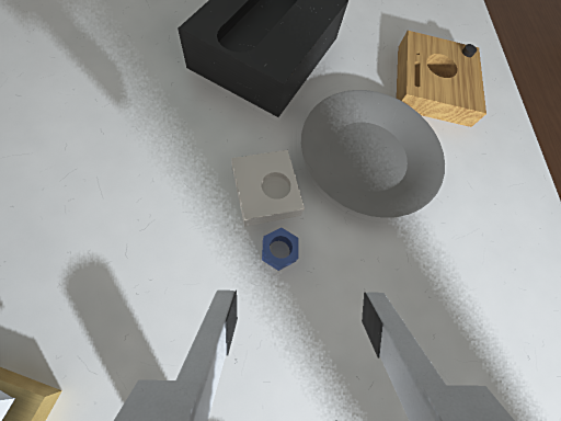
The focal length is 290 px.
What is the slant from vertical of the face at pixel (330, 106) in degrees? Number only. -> 68
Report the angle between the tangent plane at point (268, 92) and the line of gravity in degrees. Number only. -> 0
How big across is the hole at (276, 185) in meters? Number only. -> 0.029
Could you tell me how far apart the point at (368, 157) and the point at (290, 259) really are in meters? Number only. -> 0.150
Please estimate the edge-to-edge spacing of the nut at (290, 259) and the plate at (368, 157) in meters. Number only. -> 0.053
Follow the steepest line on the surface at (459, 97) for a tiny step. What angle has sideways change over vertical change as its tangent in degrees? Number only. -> 90
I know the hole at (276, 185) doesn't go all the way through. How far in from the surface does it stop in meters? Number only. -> 0.009
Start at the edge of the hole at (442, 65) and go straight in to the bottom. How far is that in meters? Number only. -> 0.024
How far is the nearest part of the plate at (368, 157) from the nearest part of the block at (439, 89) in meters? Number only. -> 0.004
